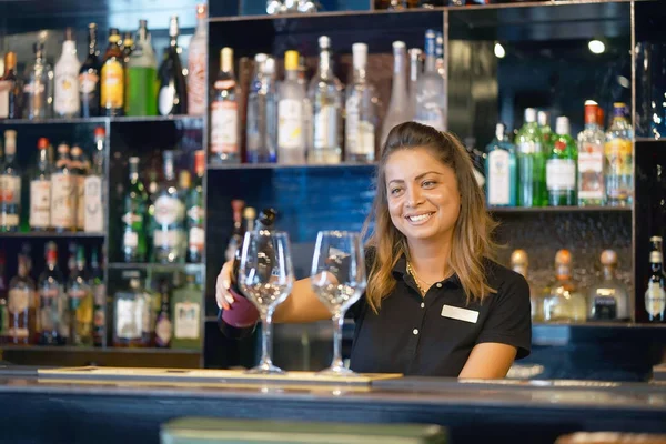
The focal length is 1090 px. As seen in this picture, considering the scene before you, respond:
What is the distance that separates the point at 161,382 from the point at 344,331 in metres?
1.97

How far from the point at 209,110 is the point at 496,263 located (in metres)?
1.36

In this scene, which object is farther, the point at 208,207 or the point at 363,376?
the point at 208,207

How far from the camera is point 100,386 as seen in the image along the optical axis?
1.37m

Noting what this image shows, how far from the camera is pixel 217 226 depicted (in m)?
3.34

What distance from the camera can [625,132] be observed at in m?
3.11

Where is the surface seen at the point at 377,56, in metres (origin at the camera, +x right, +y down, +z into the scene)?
(0.14, -0.53, 3.48)

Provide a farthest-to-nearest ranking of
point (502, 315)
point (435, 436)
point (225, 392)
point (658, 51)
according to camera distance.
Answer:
1. point (658, 51)
2. point (502, 315)
3. point (225, 392)
4. point (435, 436)

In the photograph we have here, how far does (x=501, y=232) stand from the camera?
3.34 metres

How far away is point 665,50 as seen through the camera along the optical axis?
3131 mm

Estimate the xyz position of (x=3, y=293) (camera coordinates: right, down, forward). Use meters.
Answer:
(-1.13, 0.25, 3.75)

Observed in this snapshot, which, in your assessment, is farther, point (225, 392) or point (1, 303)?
point (1, 303)

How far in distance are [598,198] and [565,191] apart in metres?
0.10

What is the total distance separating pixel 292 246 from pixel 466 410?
93.1 inches

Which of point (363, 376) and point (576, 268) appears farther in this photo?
point (576, 268)

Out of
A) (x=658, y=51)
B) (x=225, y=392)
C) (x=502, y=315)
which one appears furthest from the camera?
(x=658, y=51)

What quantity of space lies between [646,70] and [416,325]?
4.47 ft

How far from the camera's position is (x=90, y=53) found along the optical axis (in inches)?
142

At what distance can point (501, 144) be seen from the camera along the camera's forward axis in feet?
10.5

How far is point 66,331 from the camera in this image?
11.7 feet

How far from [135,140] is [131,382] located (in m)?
2.29

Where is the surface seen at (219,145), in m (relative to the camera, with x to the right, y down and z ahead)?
(-0.34, -0.23, 3.32)

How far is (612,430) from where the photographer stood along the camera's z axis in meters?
1.19
